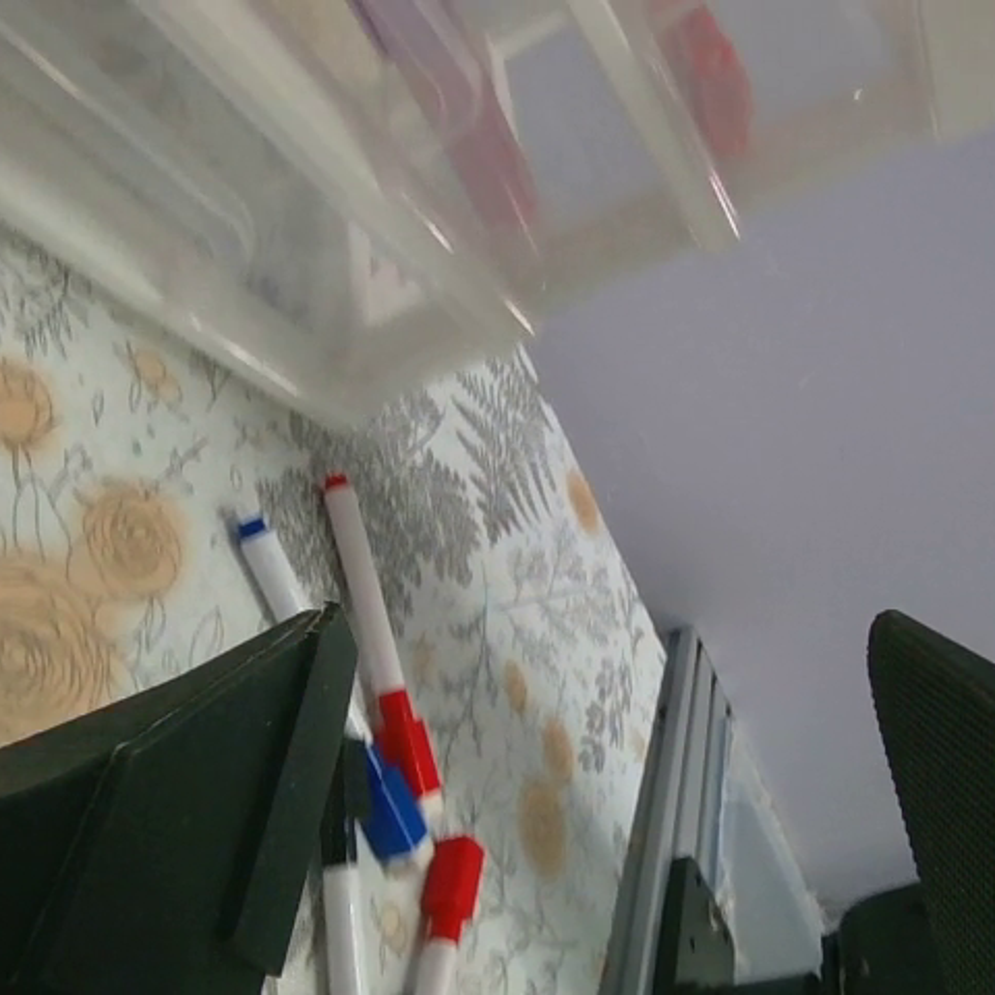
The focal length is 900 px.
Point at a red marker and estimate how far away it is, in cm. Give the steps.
Position in the image: (407, 747)
Opposite edges: (327, 477), (427, 823)
Span in pixels = sqrt((427 - 327)^2 + (823 - 477)^2) = 360 px
Physical span ≈ 11.2 cm
Depth = focal length * physical span / span in pixels = 900 * 11.2 / 360 = 28.0 cm
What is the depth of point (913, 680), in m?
0.125
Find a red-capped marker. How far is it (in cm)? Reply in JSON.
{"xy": [455, 871], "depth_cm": 27.2}
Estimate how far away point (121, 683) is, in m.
0.196
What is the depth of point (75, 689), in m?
0.185
